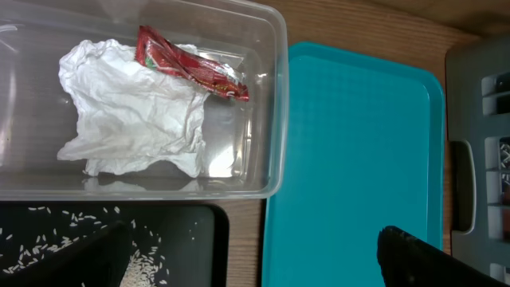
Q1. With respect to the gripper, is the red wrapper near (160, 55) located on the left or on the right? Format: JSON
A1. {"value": "left"}

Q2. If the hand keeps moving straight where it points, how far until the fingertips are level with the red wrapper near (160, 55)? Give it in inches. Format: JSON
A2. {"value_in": 8.9}

